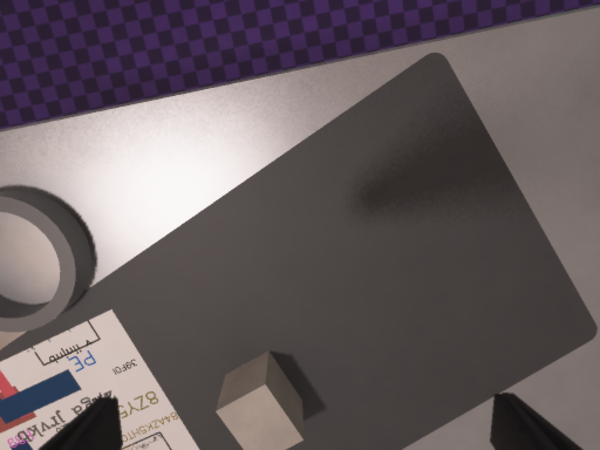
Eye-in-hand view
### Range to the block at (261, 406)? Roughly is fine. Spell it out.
twenty-nine centimetres

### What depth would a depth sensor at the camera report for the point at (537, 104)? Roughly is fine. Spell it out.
thirty centimetres

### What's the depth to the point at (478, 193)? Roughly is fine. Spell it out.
thirty-one centimetres

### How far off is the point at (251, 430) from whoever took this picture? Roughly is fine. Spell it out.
thirty centimetres

